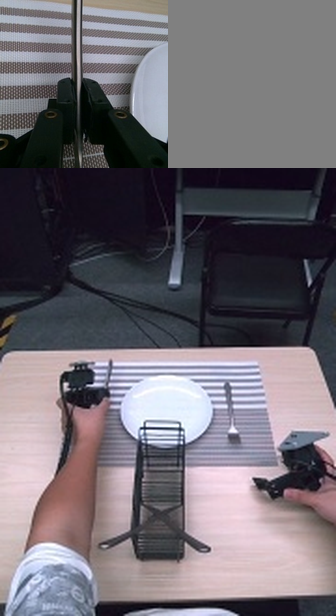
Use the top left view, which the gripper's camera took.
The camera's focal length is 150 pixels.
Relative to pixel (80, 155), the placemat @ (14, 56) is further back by 4.0 centimeters.
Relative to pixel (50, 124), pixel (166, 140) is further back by 6.7 centimeters.
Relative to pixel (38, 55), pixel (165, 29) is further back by 8.2 centimeters.
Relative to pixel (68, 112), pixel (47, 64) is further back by 5.6 centimeters.
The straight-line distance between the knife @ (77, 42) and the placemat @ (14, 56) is 6.8 centimeters.
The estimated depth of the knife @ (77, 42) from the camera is 8.9 centimeters.
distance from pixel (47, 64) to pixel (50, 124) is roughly 8.0 centimeters
